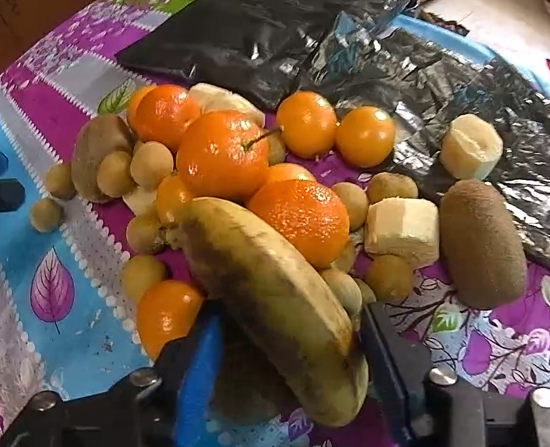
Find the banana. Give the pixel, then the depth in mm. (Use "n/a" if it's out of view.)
column 272, row 298, 105mm
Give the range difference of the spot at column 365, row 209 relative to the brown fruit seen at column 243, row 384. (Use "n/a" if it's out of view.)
51mm
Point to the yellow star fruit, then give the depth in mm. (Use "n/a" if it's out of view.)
n/a
